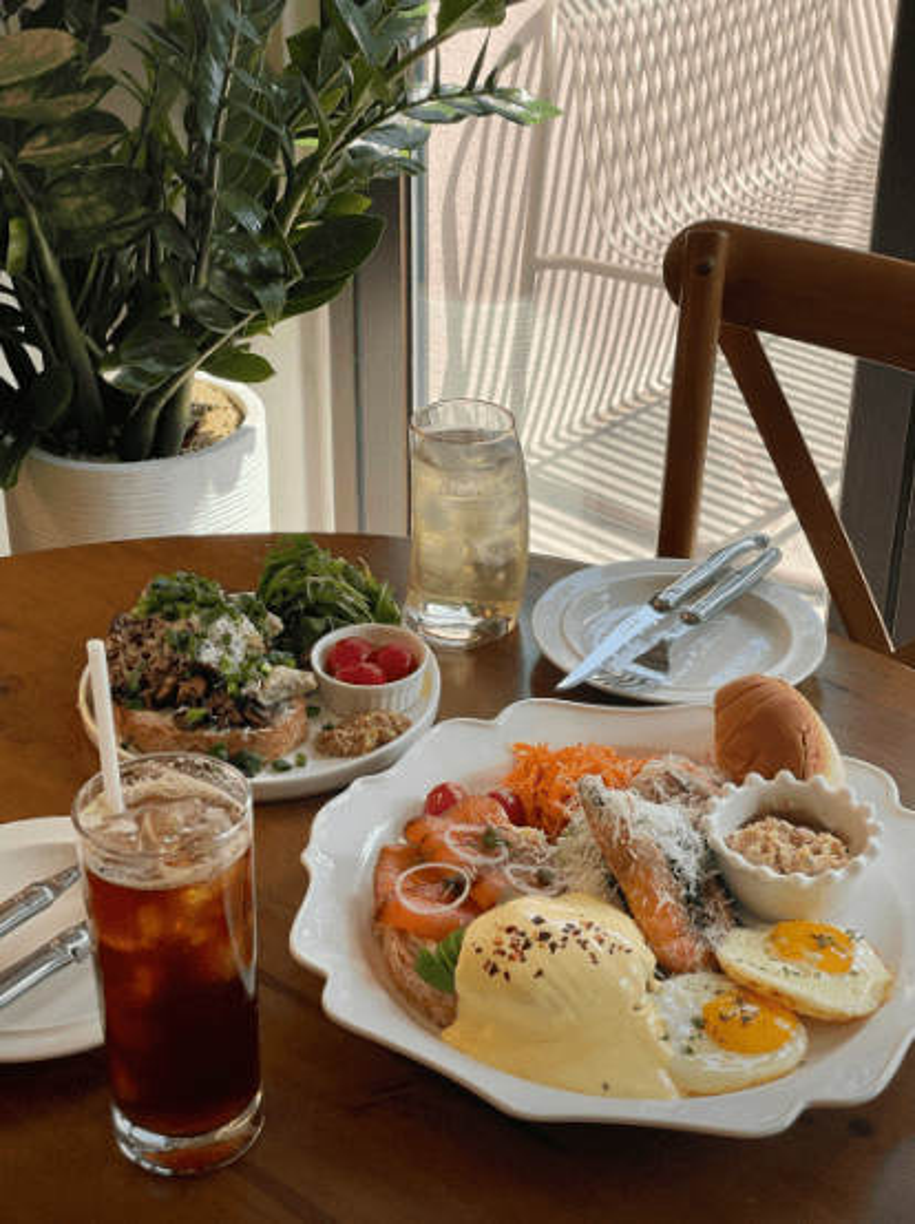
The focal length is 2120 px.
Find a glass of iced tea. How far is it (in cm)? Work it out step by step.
Position in the image: (175, 957)
Edges: (162, 754), (188, 1169)
Size in the image = √((188 - 162)² + (1169 - 754)²) = 416 px
Real size ≈ 16.1 cm
Depth = focal length × real size / size in the image = 2120 × 16.1 / 416 = 82.0 cm
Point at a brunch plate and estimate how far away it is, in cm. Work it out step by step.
Position in the image: (317, 763)
Edges: (96, 741), (432, 723)
Size in the image = √((432 - 96)² + (741 - 723)²) = 336 px
Real size ≈ 16.6 cm
Depth = focal length × real size / size in the image = 2120 × 16.6 / 336 = 104.7 cm
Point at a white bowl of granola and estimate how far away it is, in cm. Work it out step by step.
Position in the image: (792, 845)
Edges: (703, 831), (876, 856)
Size in the image = √((876 - 703)² + (856 - 831)²) = 175 px
Real size ≈ 7.8 cm
Depth = focal length × real size / size in the image = 2120 × 7.8 / 175 = 94.5 cm
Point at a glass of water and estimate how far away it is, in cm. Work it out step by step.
Position in the image: (467, 522)
Edges: (465, 646), (467, 401)
Size in the image = √((467 - 465)² + (646 - 401)²) = 245 px
Real size ≈ 13.6 cm
Depth = focal length × real size / size in the image = 2120 × 13.6 / 245 = 117.7 cm
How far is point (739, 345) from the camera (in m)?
1.374
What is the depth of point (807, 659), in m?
1.151
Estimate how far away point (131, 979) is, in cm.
81.1
